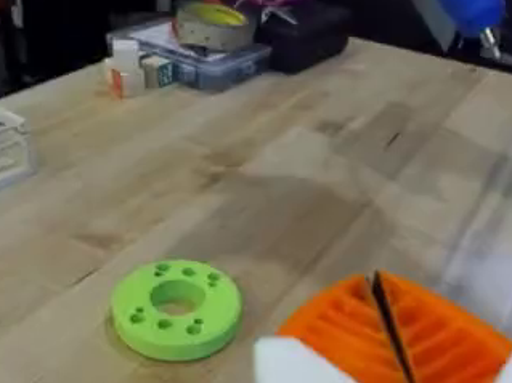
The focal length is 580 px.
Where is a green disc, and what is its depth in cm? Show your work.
Pixel: (177, 302)
Edges: (113, 310), (241, 310)
Size in pixels = 241 - 113 = 128 px
Real size: about 8.6 cm
Depth = focal length * real size / size in pixels = 580 * 8.6 / 128 = 39.0 cm
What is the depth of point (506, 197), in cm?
57.5
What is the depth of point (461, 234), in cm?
51.8
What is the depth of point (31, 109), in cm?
67.8
